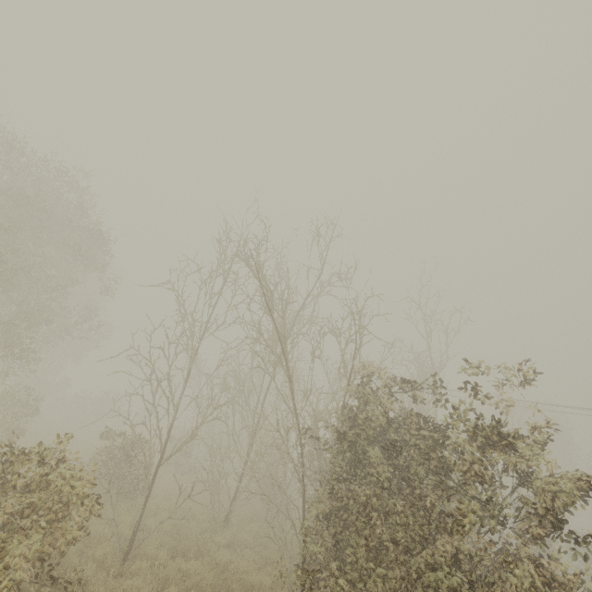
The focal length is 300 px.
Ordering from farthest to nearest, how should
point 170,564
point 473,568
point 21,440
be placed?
point 21,440, point 170,564, point 473,568

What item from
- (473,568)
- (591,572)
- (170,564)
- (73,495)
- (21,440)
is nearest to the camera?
(473,568)

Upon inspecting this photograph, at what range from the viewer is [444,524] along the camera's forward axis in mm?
6047

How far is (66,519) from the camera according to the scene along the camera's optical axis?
5773 mm

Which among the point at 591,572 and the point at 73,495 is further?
the point at 591,572

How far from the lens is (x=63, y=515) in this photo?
5742 mm

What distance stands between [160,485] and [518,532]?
51.9ft

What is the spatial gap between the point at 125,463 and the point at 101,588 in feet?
24.4

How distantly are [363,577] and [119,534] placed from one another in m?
7.29

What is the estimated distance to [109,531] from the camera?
8625 mm

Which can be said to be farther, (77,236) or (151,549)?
(77,236)

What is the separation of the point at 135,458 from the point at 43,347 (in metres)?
7.66

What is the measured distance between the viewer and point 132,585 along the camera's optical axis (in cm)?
674

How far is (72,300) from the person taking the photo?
90.6 feet

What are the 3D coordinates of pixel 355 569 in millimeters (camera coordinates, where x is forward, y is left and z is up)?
(6141, -1238, -5670)

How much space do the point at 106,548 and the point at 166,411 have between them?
3.36 m

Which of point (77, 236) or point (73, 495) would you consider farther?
point (77, 236)

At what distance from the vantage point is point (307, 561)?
7453 mm

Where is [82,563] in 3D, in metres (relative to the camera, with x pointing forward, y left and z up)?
(7.04, 5.07, -6.37)

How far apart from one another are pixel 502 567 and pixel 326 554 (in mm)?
4041

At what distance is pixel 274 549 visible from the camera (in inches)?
397

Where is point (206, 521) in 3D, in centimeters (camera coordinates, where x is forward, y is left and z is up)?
(1148, 346, -873)
